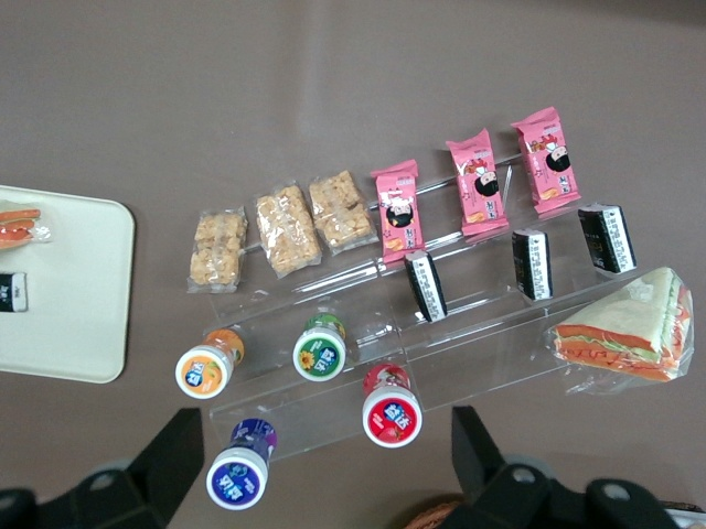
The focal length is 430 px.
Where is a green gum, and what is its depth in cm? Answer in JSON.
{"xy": [319, 351], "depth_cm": 44.9}
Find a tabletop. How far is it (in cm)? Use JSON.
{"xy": [330, 99], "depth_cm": 57.8}
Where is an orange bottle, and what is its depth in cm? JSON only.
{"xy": [206, 364], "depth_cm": 44.4}
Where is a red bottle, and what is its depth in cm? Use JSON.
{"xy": [388, 411], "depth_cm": 38.7}
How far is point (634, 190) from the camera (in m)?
0.59
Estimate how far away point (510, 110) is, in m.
0.58
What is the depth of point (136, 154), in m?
0.58
